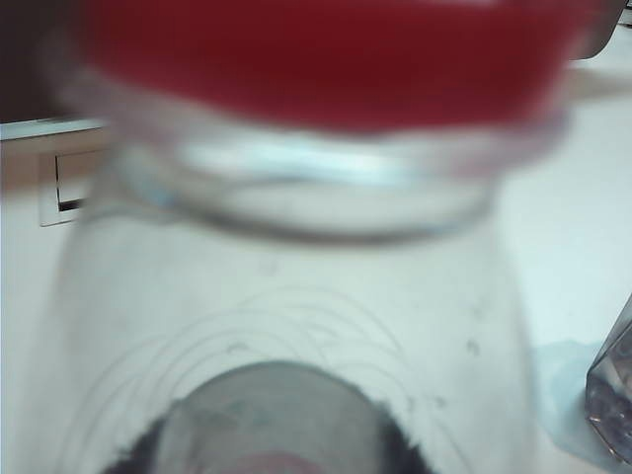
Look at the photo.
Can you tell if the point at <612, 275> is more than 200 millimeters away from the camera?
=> yes
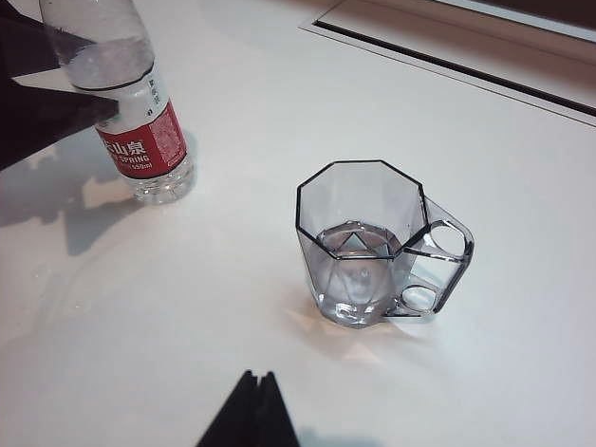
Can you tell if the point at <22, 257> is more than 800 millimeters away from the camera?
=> no
